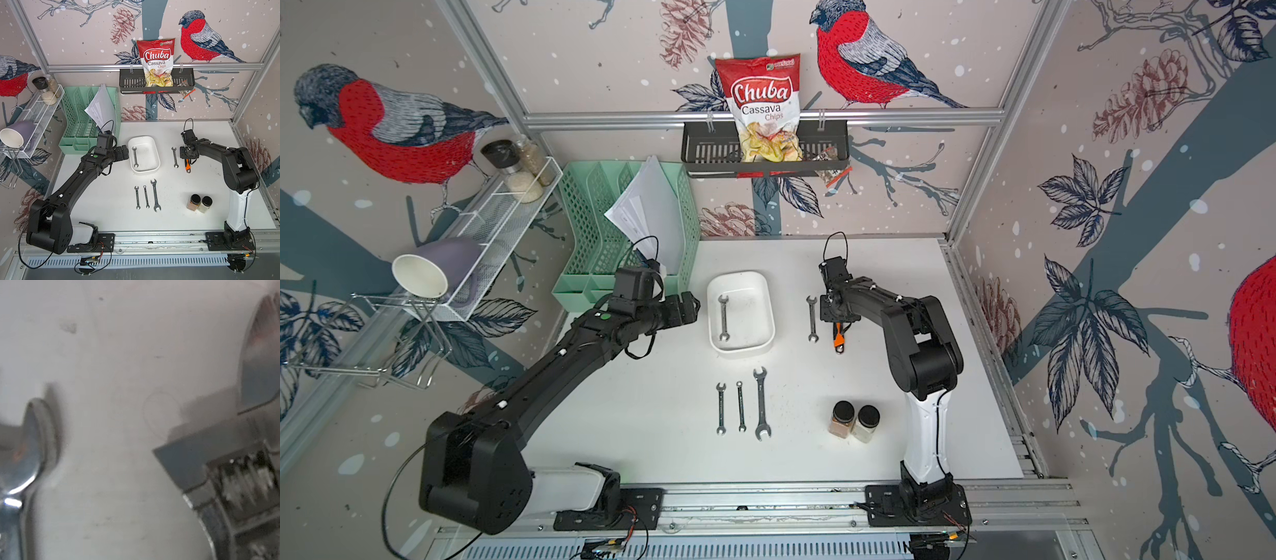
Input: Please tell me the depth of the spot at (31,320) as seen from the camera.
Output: 0.105m
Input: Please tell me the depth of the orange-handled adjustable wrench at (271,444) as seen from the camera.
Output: 0.074m
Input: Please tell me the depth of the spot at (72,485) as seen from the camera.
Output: 0.104m
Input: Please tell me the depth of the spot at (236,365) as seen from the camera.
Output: 0.090m
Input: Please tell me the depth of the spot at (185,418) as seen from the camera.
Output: 0.095m
